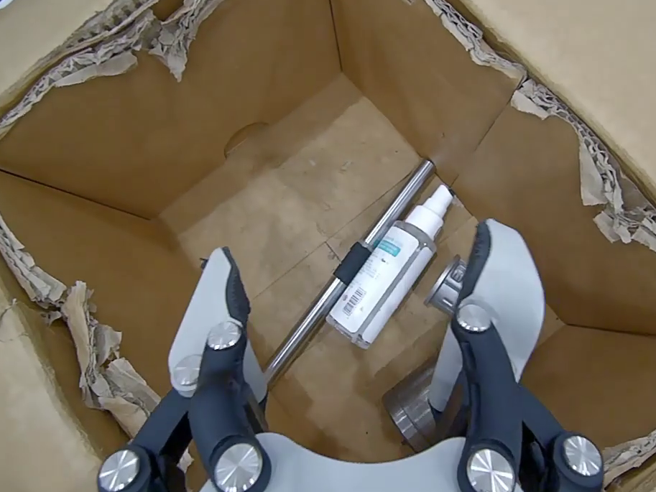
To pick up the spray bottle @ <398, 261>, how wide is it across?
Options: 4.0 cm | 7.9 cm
4.0 cm
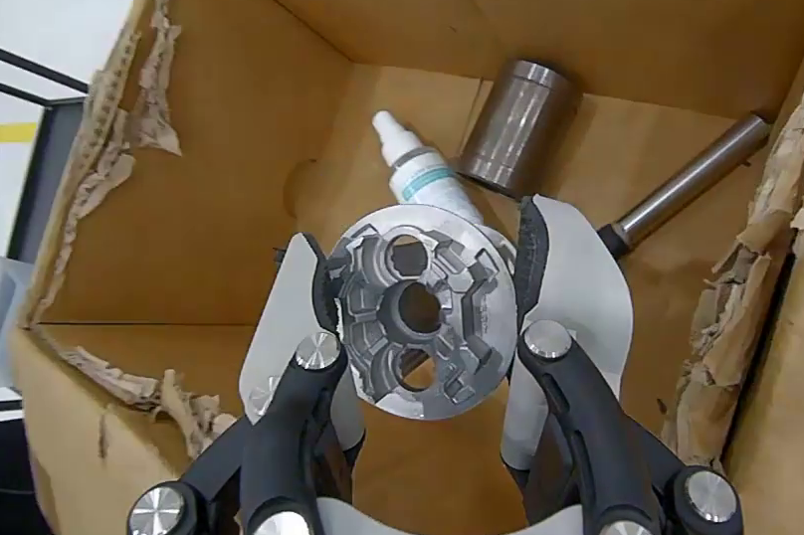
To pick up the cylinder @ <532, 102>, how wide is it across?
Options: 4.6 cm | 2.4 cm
4.6 cm
